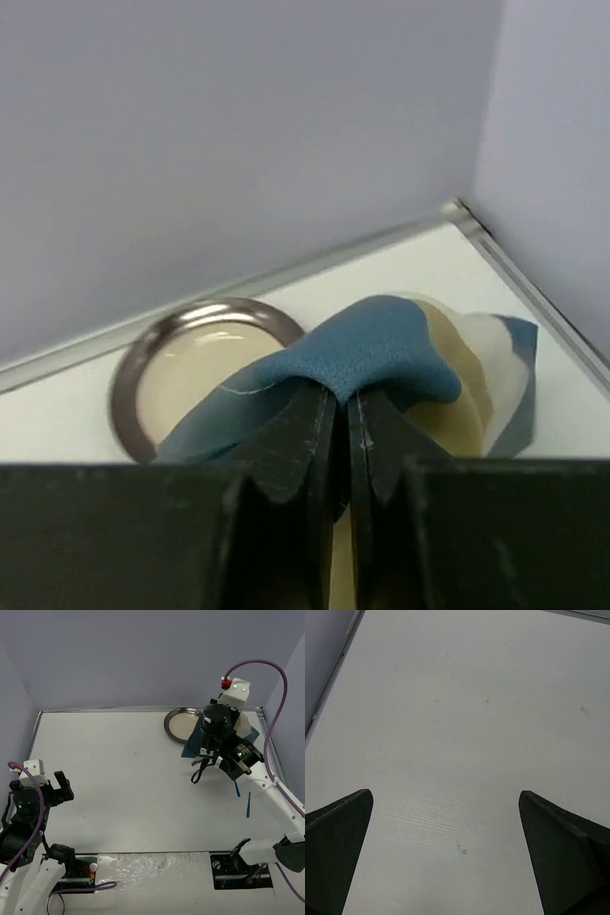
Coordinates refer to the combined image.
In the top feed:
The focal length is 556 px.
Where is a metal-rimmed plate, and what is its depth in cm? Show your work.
Location: (184, 370)
Edges: (113, 425), (259, 302)
Span in pixels = √((259 − 113)² + (425 − 302)²) = 191 px
Physical span ≈ 21.0 cm
Depth = focal length × physical span / span in pixels = 556 × 21.0 / 191 = 61.1 cm
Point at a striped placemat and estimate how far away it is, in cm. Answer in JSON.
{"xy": [381, 349], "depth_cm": 12.8}
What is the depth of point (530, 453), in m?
0.56
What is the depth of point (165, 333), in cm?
65.7
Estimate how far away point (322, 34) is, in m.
0.54
